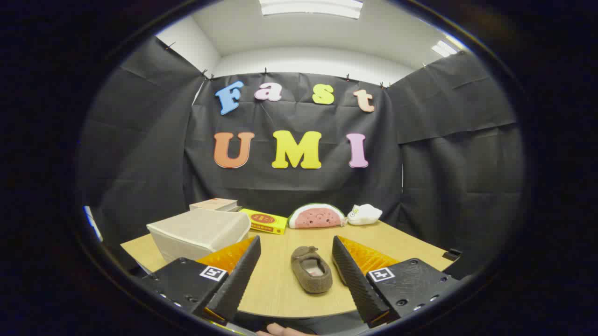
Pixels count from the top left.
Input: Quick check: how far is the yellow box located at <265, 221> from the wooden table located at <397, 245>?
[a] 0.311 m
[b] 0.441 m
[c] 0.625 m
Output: c
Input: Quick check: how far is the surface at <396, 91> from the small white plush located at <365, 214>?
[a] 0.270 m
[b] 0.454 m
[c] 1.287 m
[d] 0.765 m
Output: c
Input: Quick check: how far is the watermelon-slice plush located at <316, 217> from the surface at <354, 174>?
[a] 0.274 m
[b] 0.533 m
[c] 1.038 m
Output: b
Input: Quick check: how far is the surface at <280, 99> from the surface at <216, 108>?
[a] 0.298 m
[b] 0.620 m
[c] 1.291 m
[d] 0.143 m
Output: b
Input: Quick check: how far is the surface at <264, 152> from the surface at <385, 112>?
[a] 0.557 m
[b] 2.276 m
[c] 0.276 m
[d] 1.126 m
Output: d
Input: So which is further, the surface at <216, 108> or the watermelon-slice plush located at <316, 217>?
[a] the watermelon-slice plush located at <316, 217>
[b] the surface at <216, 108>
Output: b
